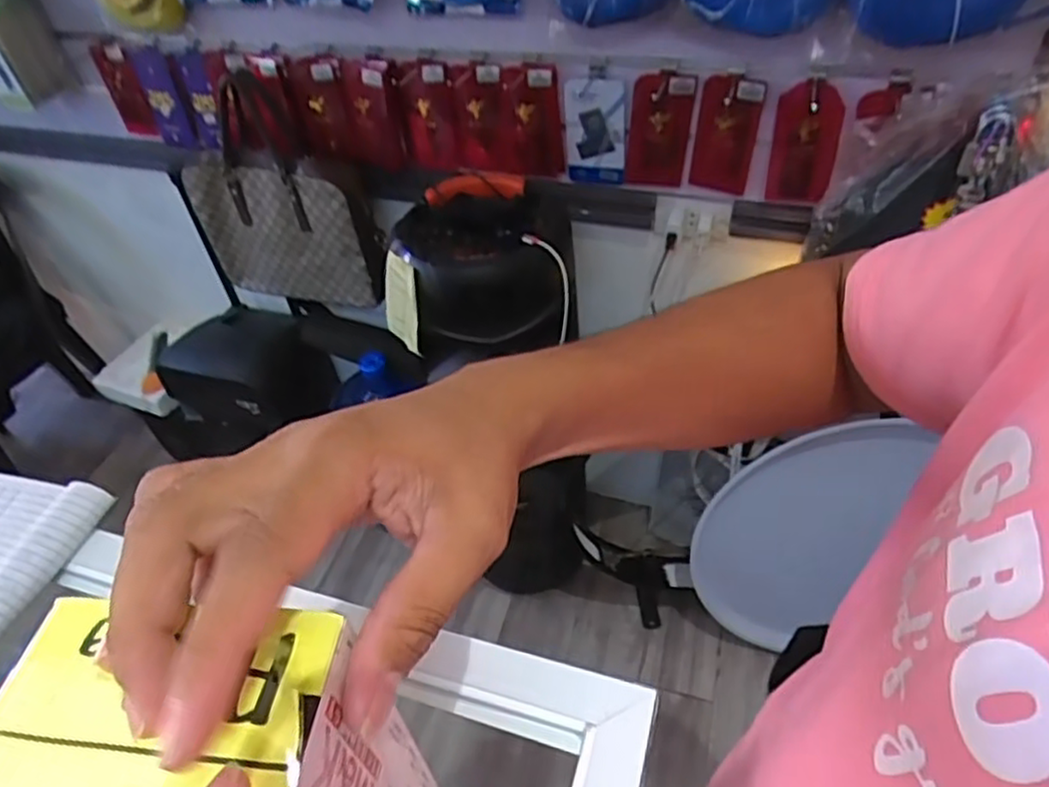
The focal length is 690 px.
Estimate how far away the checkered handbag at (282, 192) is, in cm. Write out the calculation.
Edge pixels: (241, 67), (356, 308)
True size ≈ 44.6 cm
Size in the image = √((356 - 241)² + (308 - 67)²) = 267 px
Distance from the camera = focal length × true size / size in the image = 690 × 44.6 / 267 = 115.3 cm
